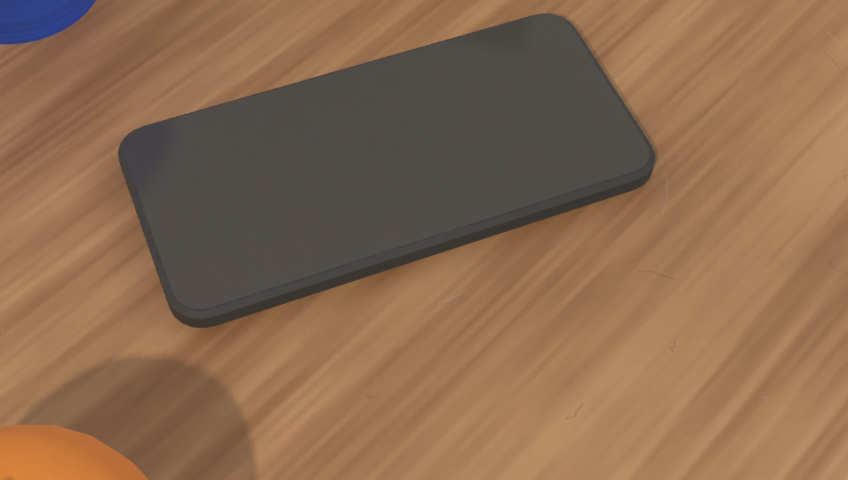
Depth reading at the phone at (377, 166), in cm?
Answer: 38.7
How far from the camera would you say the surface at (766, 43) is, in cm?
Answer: 43.1
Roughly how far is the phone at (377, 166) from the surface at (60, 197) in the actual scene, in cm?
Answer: 9.5
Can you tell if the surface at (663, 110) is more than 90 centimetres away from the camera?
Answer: no
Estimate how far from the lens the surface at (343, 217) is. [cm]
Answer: 37.7
